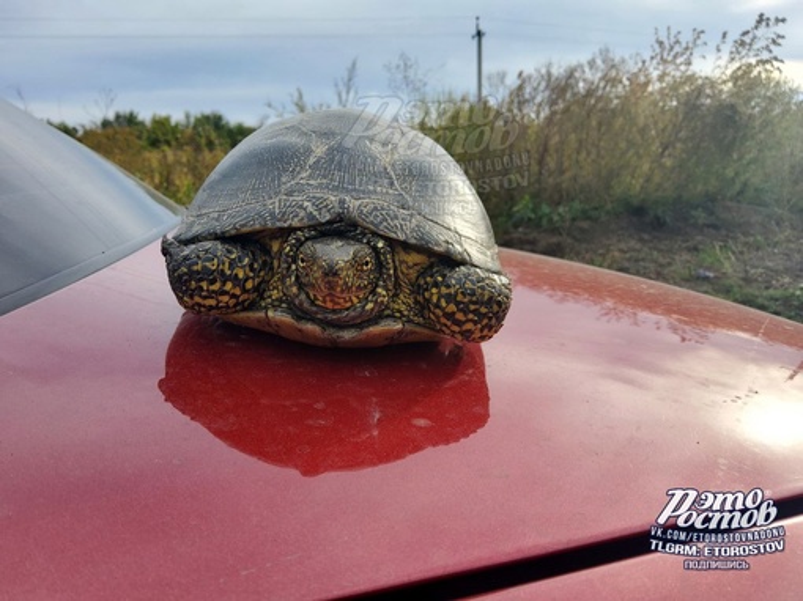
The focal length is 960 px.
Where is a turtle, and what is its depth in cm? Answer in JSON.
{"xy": [342, 238], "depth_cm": 36.0}
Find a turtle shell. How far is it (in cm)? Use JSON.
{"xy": [345, 188], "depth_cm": 35.8}
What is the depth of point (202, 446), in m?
0.273
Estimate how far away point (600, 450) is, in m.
0.285
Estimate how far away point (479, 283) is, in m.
0.347
